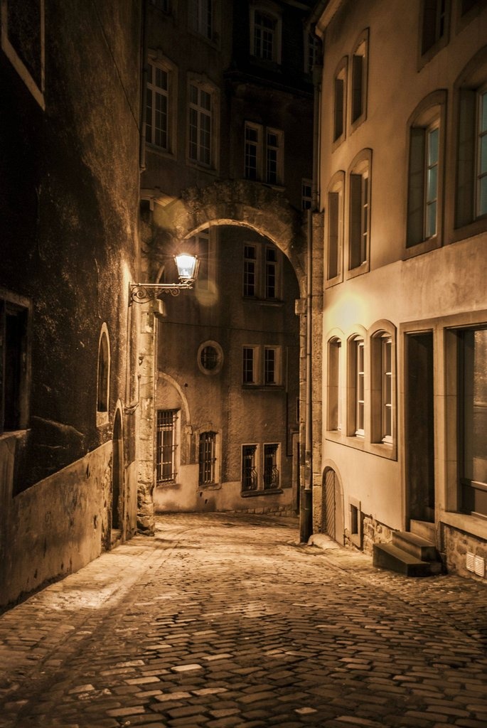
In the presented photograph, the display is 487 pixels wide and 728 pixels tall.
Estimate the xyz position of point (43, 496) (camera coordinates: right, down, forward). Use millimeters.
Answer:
(-1933, 1283, 7578)

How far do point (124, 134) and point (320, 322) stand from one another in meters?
5.84

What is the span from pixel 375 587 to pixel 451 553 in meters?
1.18

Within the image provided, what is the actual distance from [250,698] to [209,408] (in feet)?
63.8

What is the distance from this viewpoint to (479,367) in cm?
961

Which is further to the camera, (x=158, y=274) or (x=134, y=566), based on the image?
(x=158, y=274)

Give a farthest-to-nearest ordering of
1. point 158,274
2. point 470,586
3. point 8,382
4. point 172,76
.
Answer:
point 172,76 → point 158,274 → point 470,586 → point 8,382

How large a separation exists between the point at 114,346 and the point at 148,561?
335cm

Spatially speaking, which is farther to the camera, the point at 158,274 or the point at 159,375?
the point at 159,375

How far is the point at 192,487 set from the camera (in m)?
23.4

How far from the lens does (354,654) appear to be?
579cm

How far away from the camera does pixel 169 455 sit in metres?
23.1

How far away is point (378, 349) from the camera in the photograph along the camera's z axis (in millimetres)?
13234

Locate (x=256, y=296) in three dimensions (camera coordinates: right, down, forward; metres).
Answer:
(0.42, -2.20, 25.64)

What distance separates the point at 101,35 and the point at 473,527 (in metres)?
8.04

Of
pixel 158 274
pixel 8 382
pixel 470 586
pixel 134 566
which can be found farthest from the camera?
pixel 158 274

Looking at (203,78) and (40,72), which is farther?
(203,78)

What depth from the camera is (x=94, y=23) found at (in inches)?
399

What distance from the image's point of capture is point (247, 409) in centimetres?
2522

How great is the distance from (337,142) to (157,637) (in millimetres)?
11924

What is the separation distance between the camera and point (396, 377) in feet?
39.1

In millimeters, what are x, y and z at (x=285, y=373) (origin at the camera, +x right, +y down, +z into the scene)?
(1408, 322, 26297)

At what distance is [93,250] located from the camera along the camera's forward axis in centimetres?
1026
